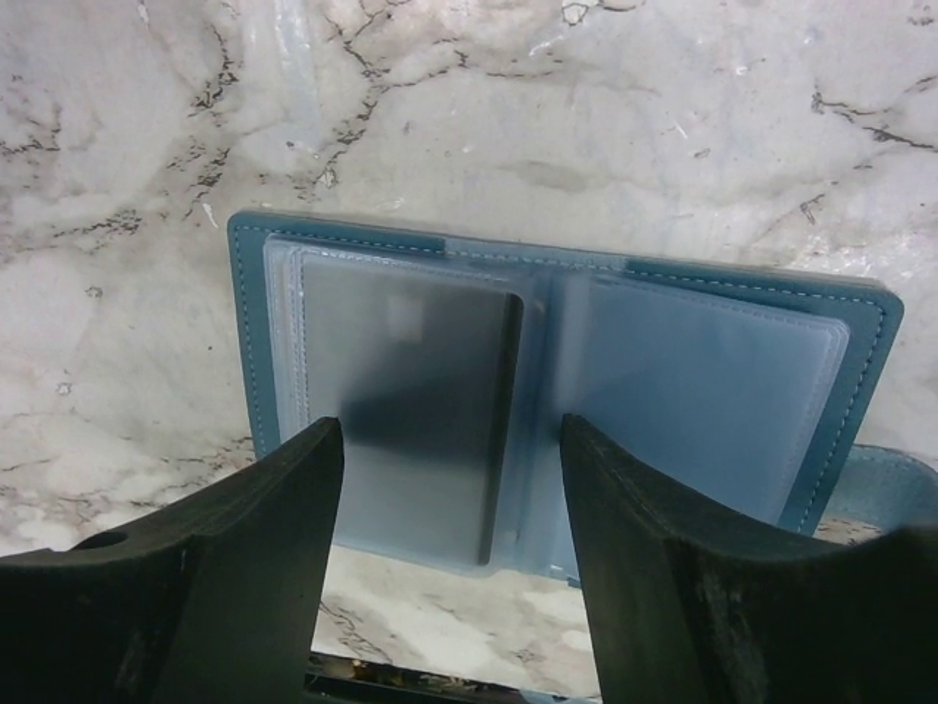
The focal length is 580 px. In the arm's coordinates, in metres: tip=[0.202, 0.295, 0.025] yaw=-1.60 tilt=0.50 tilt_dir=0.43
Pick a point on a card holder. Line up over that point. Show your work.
Card holder: at (447, 348)
Where the gripper would land: (454, 421)
Offset right in the image ≈ -0.002 m
Offset up in the image ≈ 0.021 m
Image right, in the arm's axes = (cos(yaw), sin(yaw)) = (cos(-1.60), sin(-1.60)) = (-0.029, -1.000)
Image up, in the arm's axes = (-sin(yaw), cos(yaw)) = (1.000, -0.029)
Move = offset right * image right + offset up * image up = -0.002 * (-0.029, -1.000) + 0.021 * (1.000, -0.029) = (0.021, 0.001) m
Goal = tip + move = (0.202, 0.295) + (0.021, 0.001) = (0.223, 0.296) m
Distance to move = sqrt(0.021^2 + 0.001^2) = 0.021 m
Lined up to begin with (within 0.02 m)? 0.021 >= 0.02, so no
